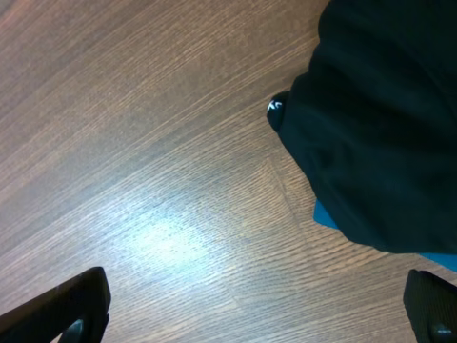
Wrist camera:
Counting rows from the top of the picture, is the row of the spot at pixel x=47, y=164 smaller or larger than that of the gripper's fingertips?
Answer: smaller
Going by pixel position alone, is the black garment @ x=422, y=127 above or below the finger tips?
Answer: above
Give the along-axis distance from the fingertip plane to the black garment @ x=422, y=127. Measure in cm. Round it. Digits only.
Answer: 11
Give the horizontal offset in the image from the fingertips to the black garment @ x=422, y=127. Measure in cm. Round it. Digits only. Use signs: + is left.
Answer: -10
